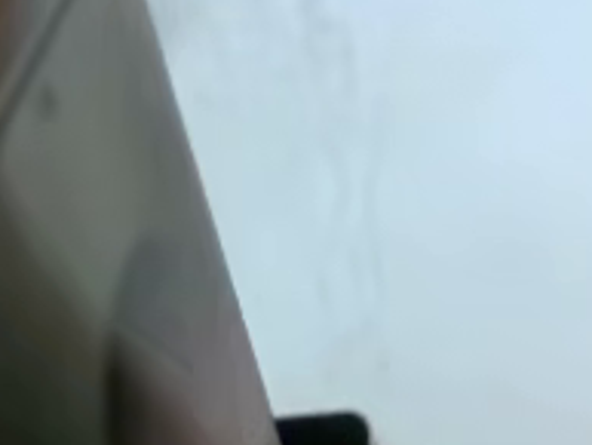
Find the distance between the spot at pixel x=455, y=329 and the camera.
That's 68.6 cm.

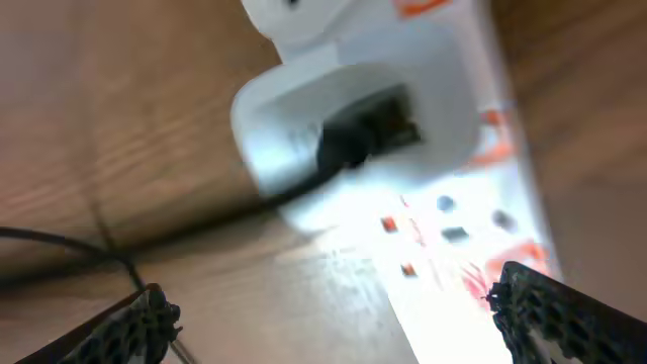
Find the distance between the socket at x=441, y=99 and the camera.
That's 7.8 cm.

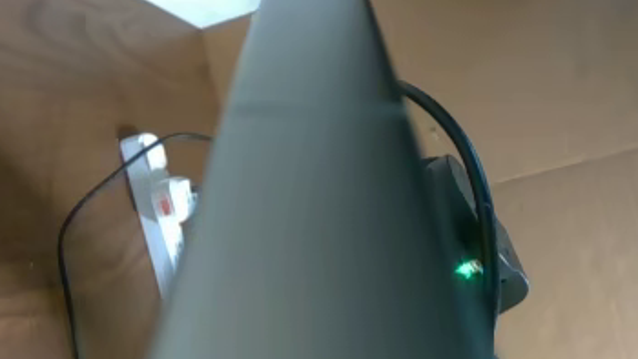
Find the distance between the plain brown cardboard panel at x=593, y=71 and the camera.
That's 99.6 cm.

